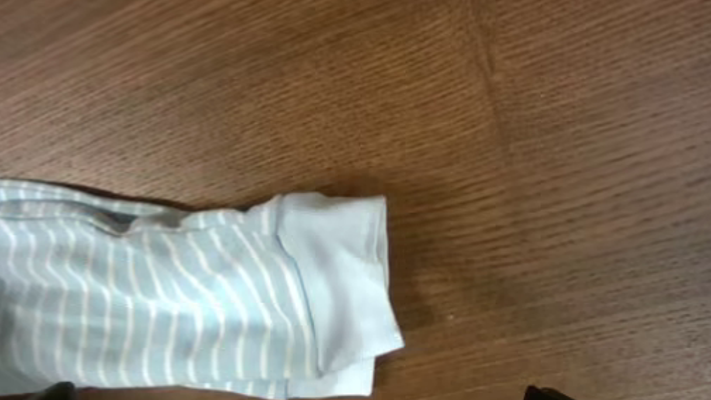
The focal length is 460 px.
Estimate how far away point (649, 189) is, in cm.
16.1
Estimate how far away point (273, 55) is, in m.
0.177
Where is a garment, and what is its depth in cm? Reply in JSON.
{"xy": [44, 283], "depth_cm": 21.4}
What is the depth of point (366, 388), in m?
0.187
